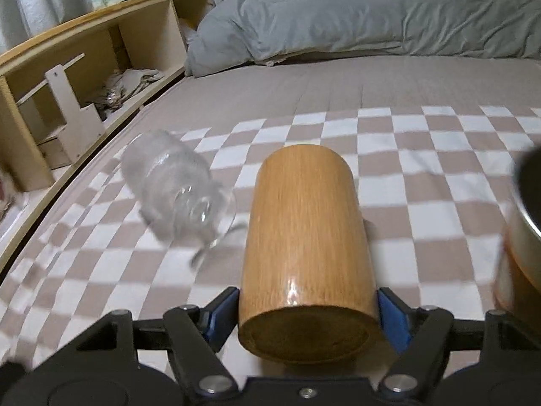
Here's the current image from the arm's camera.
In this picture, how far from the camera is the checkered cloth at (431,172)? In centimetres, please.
It's about 27.6 cm away.

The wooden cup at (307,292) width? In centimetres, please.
That'd be about 5.7 cm.

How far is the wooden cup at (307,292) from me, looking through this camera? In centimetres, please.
It's roughly 11.5 cm from the lens.

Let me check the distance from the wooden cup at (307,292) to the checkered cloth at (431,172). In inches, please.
Close to 8.2 in.

